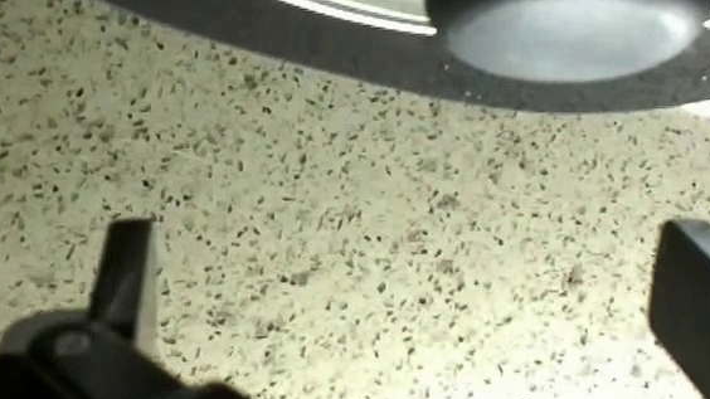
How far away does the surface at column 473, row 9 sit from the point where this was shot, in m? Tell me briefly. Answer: Close to 0.142 metres.
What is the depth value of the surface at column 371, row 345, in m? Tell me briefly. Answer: Around 0.354 metres.
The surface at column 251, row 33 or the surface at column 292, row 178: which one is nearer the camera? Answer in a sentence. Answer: The surface at column 251, row 33 sits closer.
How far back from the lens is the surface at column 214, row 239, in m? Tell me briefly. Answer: Somewhere near 0.328 metres.
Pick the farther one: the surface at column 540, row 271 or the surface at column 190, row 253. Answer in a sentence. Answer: My answer is the surface at column 540, row 271.
